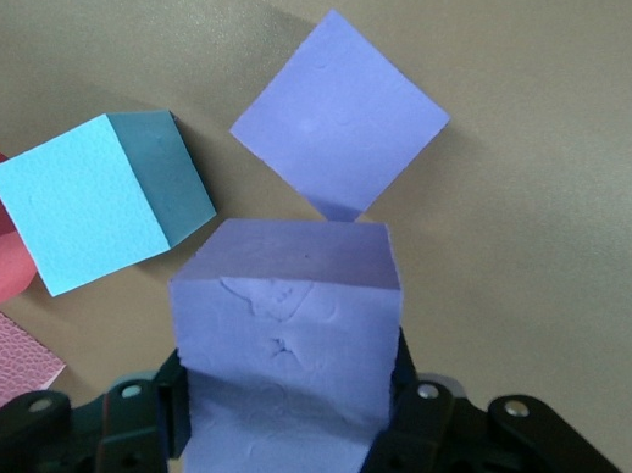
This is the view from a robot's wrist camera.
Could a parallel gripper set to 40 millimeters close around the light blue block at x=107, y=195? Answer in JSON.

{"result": false}

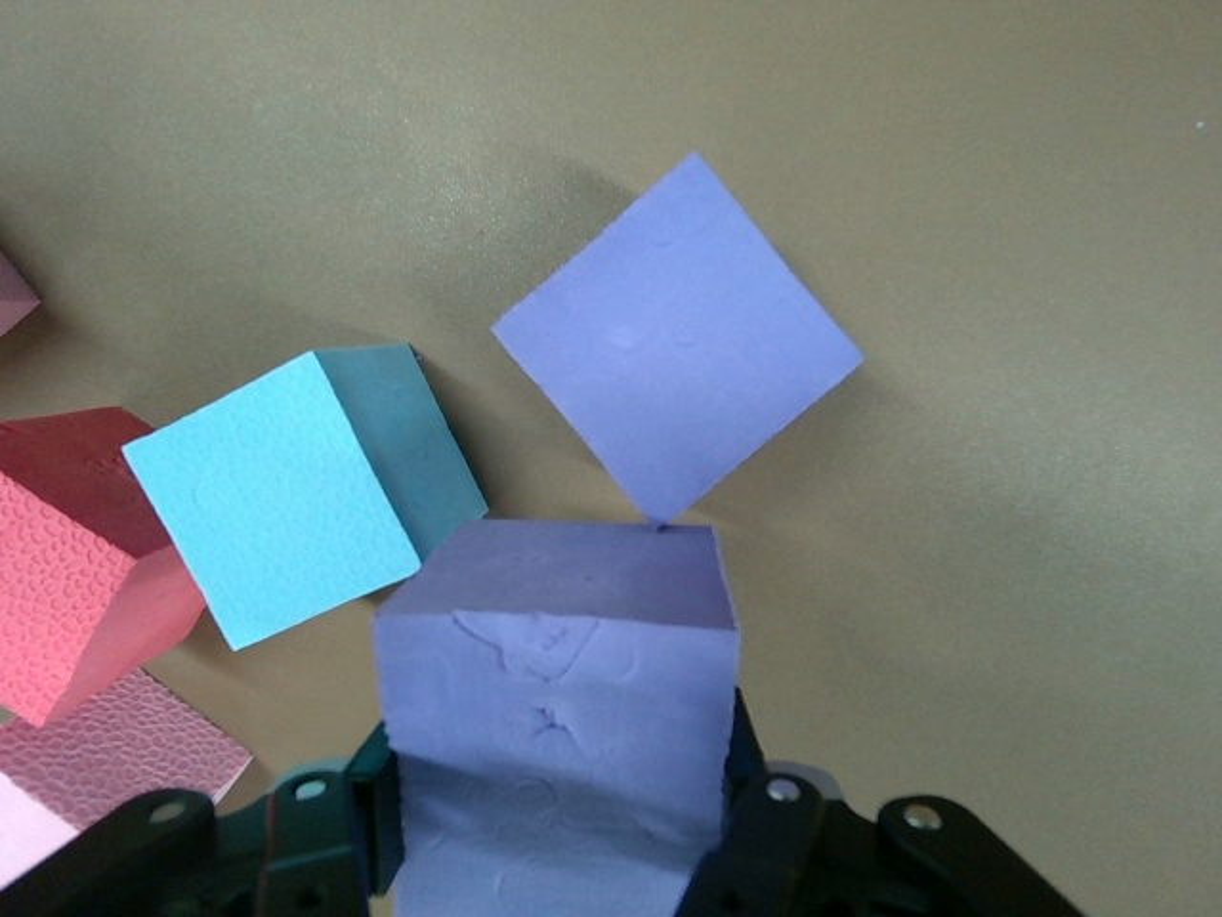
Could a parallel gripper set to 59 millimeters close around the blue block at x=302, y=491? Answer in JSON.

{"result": false}

